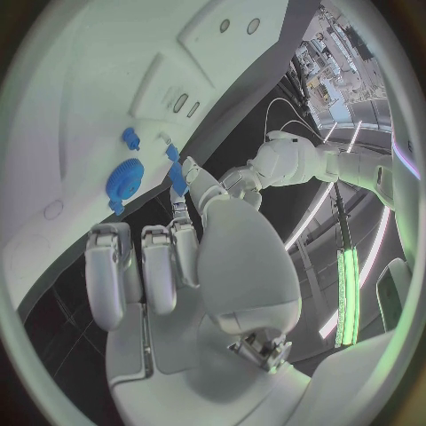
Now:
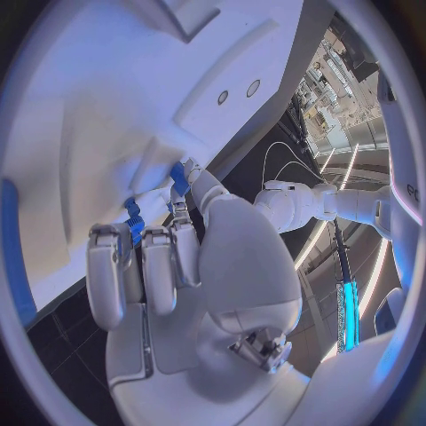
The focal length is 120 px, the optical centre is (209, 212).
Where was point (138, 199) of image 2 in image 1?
[137, 130]
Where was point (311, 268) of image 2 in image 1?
[309, 239]
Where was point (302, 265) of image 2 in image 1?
[301, 236]
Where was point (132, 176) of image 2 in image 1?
[132, 96]
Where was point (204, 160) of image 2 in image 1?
[205, 100]
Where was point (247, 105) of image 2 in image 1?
[248, 43]
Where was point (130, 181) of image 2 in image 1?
[130, 103]
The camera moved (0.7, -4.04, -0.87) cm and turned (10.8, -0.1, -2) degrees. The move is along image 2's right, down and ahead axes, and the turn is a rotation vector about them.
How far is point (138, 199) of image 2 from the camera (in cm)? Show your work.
In image 1: (137, 130)
Lens distortion: too large to triangulate
Depth by eye ≈ 13.1 cm
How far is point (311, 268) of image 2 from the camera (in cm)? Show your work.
In image 1: (309, 239)
Lens distortion: too large to triangulate
Depth by eye ≈ 224.3 cm
